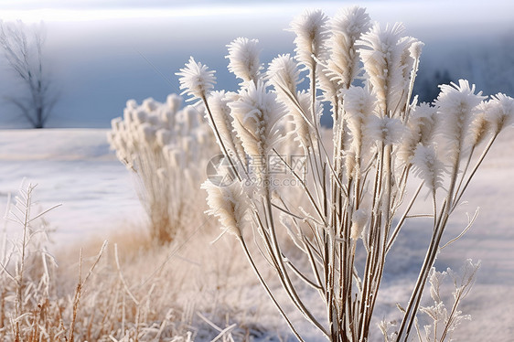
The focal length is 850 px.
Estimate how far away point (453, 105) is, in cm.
87.7
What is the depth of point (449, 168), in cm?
90.3
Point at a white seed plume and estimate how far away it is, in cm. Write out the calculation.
Position in the image: (386, 63)
Edge pixels: (379, 25), (390, 114)
Apparent size = √((390 − 379)² + (114 − 25)²) = 90 px
Real size ≈ 9.0 cm
Depth = focal length × real size ÷ apparent size = 850 × 9.0 ÷ 90 = 85.0 cm
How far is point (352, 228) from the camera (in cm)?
88.6
